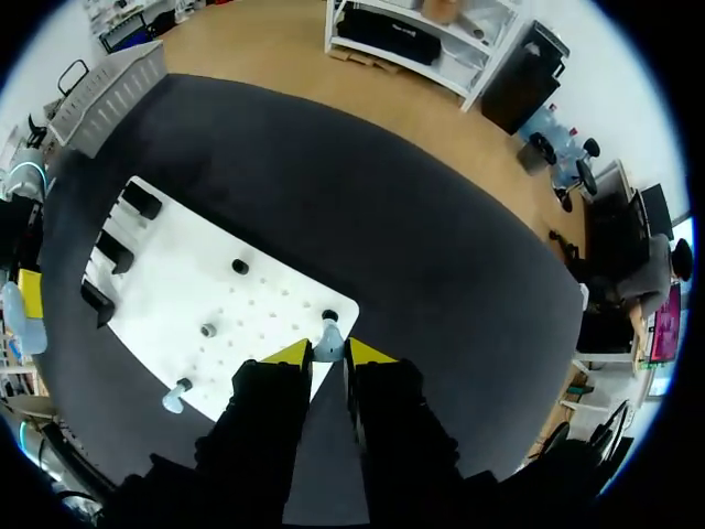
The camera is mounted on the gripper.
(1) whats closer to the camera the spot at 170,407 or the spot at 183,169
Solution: spot at 170,407
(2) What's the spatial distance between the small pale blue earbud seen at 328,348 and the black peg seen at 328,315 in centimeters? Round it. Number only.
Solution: 7
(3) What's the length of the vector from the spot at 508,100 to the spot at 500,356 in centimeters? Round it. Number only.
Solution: 186
